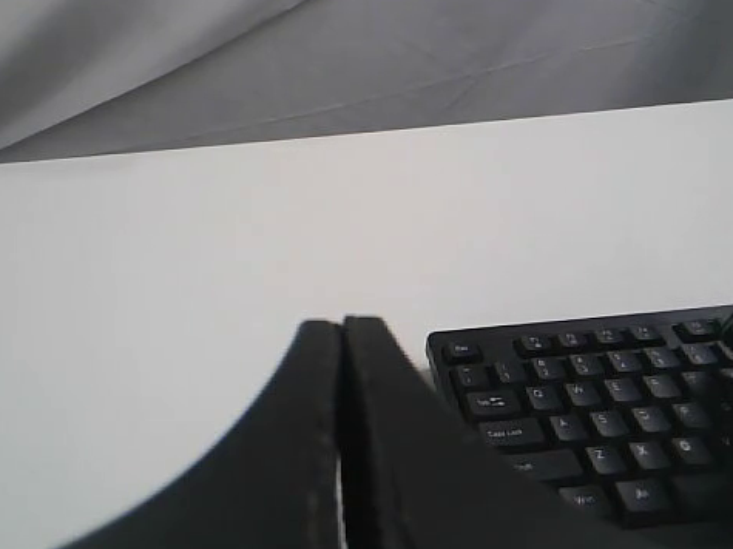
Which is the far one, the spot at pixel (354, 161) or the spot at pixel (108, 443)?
It would be the spot at pixel (354, 161).
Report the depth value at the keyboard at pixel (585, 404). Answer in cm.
Depth: 35.8 centimetres.
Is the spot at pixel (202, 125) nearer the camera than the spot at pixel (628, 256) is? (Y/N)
N
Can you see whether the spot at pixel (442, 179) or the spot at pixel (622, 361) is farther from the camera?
The spot at pixel (442, 179) is deeper.
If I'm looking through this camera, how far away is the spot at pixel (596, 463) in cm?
Estimated at 33.4 centimetres.
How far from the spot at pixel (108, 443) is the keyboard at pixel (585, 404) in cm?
That's roughly 22.5 centimetres.
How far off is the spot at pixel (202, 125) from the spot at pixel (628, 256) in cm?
Somewhere around 64.9 centimetres.
